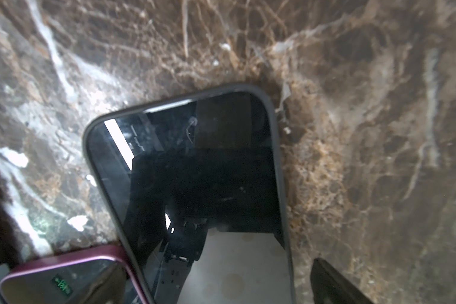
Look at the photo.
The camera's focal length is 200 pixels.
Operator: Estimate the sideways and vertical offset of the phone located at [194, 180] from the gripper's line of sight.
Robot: 0.4 in to the left, then 1.4 in up
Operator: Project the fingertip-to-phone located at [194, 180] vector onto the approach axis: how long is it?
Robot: About 0.7 in
